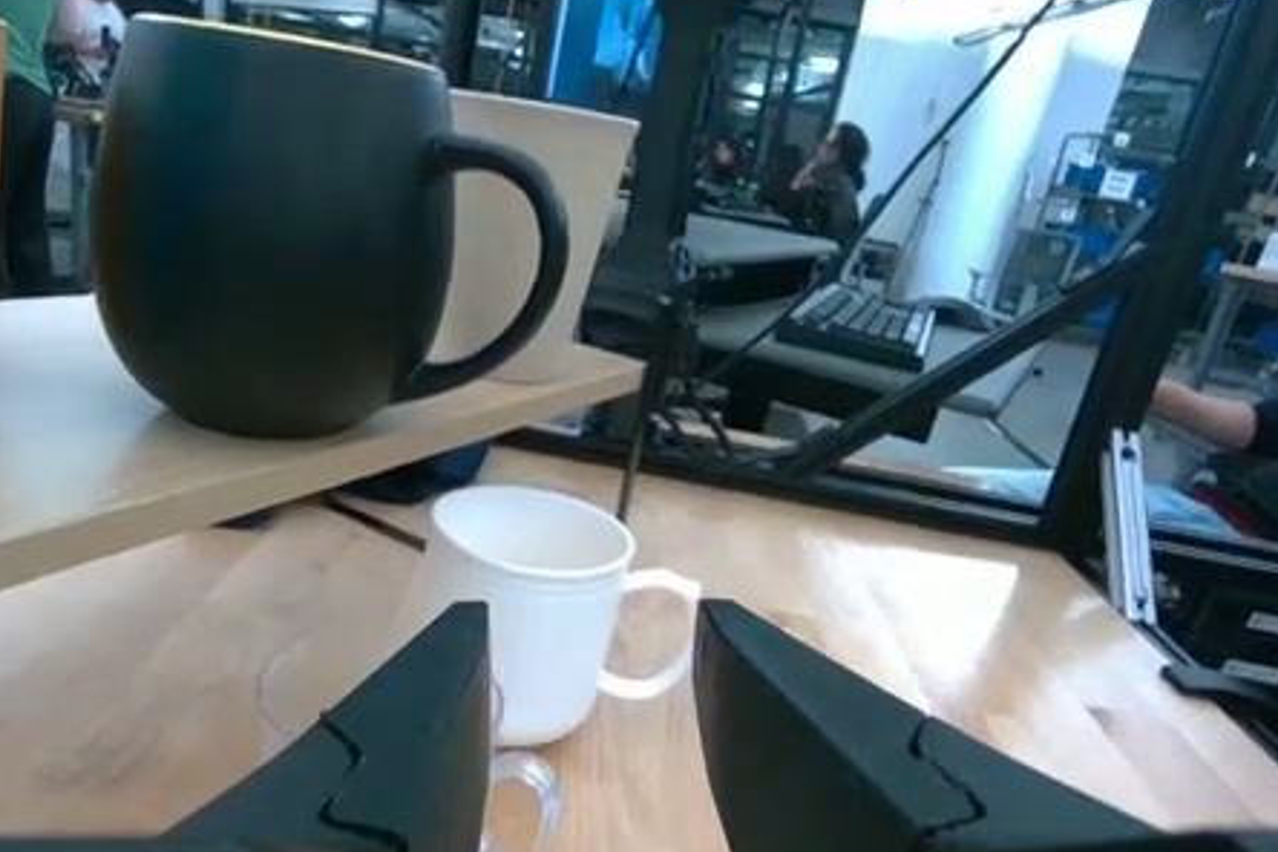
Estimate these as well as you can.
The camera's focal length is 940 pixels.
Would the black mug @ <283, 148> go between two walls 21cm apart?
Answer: yep
